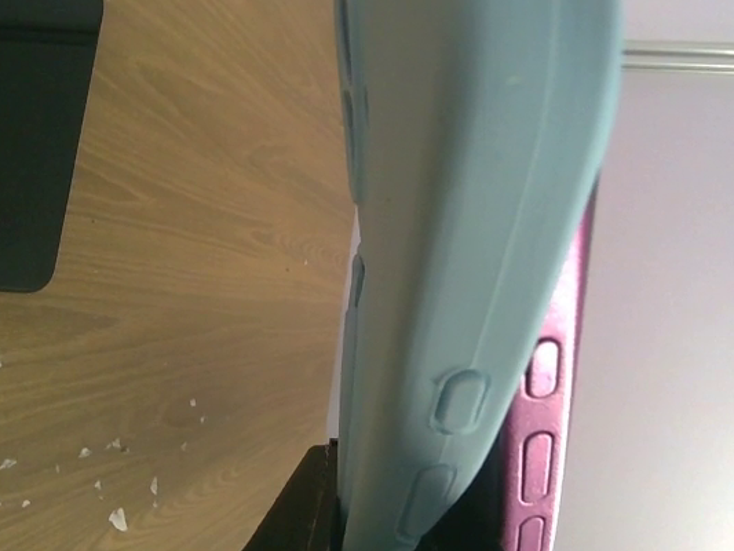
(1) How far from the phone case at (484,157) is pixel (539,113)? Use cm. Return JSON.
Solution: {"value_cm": 0.5}
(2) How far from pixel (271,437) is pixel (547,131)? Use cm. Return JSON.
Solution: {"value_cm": 54.6}
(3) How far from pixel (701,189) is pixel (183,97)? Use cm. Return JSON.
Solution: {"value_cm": 64.4}
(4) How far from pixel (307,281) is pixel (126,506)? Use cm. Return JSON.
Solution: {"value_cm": 30.7}
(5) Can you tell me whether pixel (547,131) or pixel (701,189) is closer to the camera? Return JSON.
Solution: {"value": "pixel (547,131)"}
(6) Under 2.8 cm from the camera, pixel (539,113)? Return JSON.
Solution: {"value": false}
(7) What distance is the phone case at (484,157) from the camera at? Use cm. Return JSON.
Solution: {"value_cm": 4.1}
